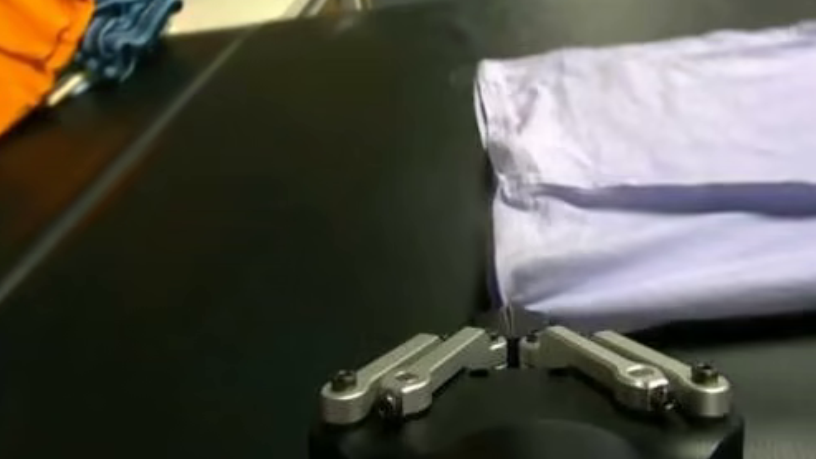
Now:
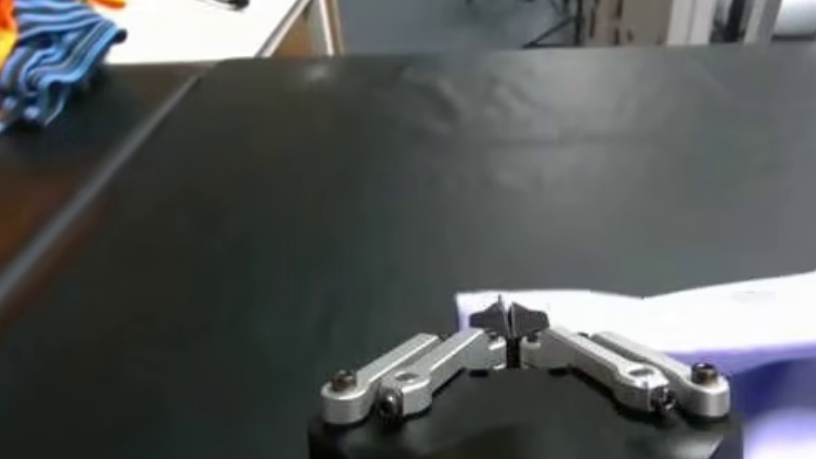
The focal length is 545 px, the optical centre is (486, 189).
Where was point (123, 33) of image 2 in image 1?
[179, 3]
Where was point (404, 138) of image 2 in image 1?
[427, 64]
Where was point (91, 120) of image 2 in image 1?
[158, 75]
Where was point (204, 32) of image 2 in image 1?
[246, 9]
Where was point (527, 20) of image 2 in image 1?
hidden
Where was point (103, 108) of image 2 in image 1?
[167, 66]
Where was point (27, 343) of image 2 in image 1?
[124, 222]
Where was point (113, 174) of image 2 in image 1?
[179, 110]
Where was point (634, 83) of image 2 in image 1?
[640, 5]
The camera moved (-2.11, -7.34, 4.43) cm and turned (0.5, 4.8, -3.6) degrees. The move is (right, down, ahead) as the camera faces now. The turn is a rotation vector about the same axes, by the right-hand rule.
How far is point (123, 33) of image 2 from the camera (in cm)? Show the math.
Match in image 1: (179, 3)
Lens distortion: small
With the camera's turn undone = (179, 3) rotated by (-0.5, -4.8, 3.6) degrees = (130, -23)
Shift in y = -23 − 33 = -56 px
Pixels from centre = -23 − 189 = -212 px
Depth = (focal length × move down − pixels from centre × move ahead) / shift = (545 × (-7.34) − (-212) × 4.43) / (-56) = (-4000.3 − (-939.16)) / (-56) = -3061.14 / (-56) = 54.7 cm
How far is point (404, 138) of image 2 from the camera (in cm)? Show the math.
Match in image 1: (427, 64)
Lens distortion: small
With the camera's turn undone = (427, 64) rotated by (-0.5, -4.8, 3.6) degrees = (388, 63)
Shift in y = 63 − 138 = -75 px
Pixels from centre = 63 − 189 = -126 px
Depth = (focal length × move down − pixels from centre × move ahead) / shift = (545 × (-7.34) − (-126) × 4.43) / (-75) = (-4000.3 − (-558.18)) / (-75) = -3442.12 / (-75) = 45.9 cm
